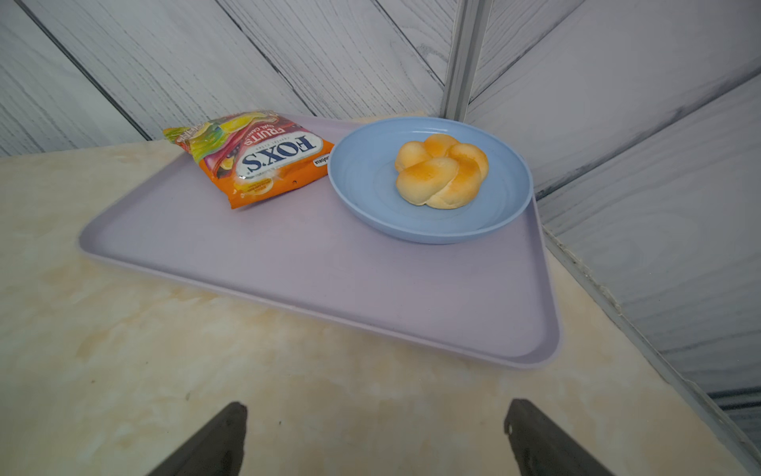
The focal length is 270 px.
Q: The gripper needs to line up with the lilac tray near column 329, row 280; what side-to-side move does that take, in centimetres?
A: Just about 3.6 centimetres to the left.
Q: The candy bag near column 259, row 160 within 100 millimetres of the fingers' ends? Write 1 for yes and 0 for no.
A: 0
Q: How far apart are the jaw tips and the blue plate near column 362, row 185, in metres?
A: My estimate: 0.195 metres.
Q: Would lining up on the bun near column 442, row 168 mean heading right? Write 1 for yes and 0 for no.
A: 1
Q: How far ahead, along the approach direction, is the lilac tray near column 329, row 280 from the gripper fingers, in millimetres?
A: Around 105 millimetres forward.
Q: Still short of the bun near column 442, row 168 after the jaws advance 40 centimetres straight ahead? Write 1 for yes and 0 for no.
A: 0
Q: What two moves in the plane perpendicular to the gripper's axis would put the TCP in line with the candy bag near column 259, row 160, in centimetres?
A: The gripper should go 10.8 centimetres to the left and 5.1 centimetres up.
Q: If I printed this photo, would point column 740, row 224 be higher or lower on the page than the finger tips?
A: In the photo, point column 740, row 224 appears higher than the finger tips.
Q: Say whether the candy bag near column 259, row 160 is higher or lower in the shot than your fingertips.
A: The candy bag near column 259, row 160 is higher in the shot.
